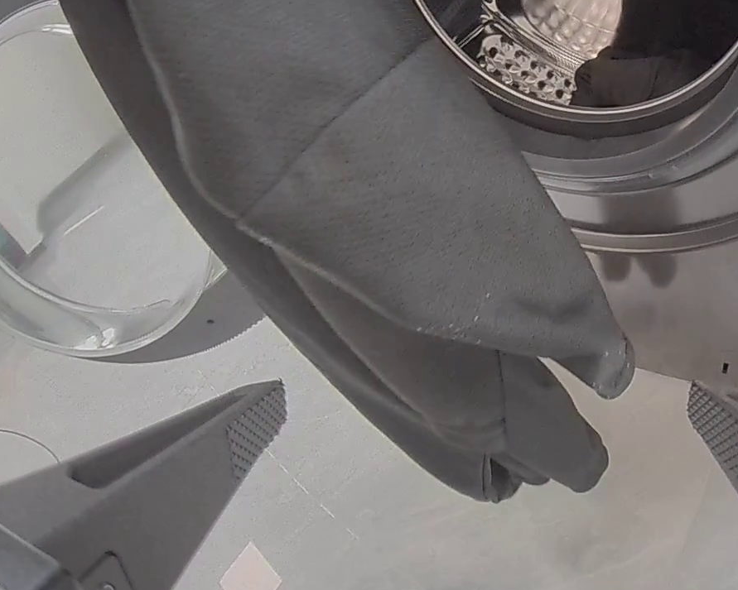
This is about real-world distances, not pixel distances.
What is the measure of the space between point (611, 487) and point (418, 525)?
0.215m

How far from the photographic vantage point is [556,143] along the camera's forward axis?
315 millimetres

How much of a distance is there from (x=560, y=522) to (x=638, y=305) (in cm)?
24.3

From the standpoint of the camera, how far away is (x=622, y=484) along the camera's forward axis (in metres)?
0.401

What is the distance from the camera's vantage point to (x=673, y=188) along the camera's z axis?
239mm

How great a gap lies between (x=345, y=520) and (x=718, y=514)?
1.345 feet

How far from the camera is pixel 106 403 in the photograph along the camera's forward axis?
33.74 inches

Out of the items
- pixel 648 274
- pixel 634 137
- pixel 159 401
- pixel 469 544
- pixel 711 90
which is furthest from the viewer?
pixel 159 401

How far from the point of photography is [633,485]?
394mm

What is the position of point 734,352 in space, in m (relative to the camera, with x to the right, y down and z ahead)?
(0.327, 0.075, 0.316)

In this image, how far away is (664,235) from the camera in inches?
10.80

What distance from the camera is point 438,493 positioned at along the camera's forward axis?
1.648ft

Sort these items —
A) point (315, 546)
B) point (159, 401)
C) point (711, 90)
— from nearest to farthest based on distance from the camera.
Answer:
point (711, 90)
point (315, 546)
point (159, 401)

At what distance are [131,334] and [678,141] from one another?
1.585 ft

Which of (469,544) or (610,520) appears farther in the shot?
(469,544)

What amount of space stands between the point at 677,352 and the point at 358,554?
0.421 meters

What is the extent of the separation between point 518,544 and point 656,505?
0.473ft

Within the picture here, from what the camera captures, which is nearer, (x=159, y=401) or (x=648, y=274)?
(x=648, y=274)

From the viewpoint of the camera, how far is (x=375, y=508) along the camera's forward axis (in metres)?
0.527

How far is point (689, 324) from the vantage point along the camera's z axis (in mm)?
330

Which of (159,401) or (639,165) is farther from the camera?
(159,401)

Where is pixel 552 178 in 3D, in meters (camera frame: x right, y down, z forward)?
(0.141, -0.087, 0.303)

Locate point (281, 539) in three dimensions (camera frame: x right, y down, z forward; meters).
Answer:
(-0.121, 0.316, 0.554)
